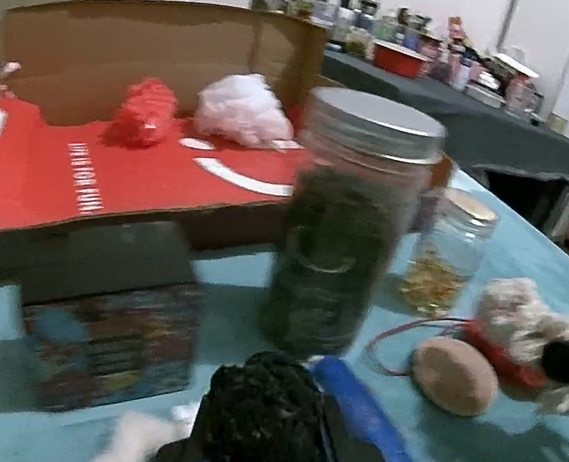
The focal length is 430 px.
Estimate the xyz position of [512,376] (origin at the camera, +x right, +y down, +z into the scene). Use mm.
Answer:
(143, 84, 224)

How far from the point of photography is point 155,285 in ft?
0.450

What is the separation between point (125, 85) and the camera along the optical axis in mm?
413

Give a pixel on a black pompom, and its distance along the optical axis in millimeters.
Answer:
[259,436], 88 millimeters

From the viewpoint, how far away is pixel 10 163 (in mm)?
266

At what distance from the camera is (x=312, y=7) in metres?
1.324

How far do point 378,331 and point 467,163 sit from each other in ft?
3.378

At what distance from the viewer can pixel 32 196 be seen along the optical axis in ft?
0.865

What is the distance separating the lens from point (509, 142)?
3.806ft

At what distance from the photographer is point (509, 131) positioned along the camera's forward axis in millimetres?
1136

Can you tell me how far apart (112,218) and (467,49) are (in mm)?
1458

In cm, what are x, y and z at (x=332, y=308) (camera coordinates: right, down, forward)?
(2.2, 3.5, 19.1)

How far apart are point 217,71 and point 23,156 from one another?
244 mm

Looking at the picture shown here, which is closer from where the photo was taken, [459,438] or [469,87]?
[459,438]

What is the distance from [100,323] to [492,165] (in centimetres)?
128.1

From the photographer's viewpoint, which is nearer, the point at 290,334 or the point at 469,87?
the point at 290,334

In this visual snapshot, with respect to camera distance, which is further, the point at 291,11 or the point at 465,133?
the point at 291,11

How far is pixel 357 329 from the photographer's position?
8.32 inches
